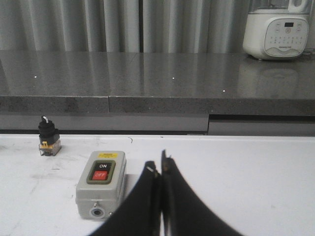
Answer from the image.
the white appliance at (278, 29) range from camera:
81.8 cm
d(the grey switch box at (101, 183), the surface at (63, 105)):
26.3 cm
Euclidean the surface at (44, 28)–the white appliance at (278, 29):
94.6 cm
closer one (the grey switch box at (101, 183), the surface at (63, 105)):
the grey switch box at (101, 183)
